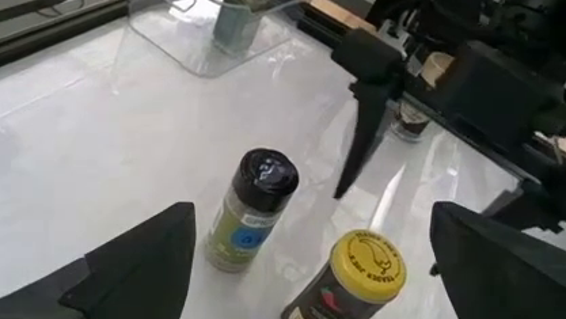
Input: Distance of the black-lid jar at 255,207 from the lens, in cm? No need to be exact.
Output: Maybe 31 centimeters.
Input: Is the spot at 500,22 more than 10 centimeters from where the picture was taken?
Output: Yep
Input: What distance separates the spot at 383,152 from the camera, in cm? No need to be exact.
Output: 57 centimeters, roughly.
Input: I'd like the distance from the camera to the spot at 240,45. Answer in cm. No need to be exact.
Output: Approximately 58 centimeters.
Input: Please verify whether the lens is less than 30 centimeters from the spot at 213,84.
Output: Nope
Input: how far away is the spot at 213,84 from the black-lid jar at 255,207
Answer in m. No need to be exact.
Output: Roughly 0.27 meters.
